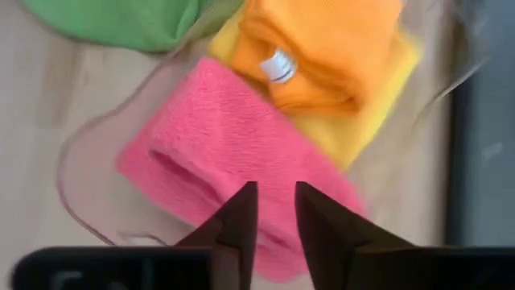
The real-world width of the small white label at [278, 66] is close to 2 cm.
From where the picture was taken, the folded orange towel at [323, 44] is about 18 cm away.
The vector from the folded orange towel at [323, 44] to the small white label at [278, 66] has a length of 4 cm.
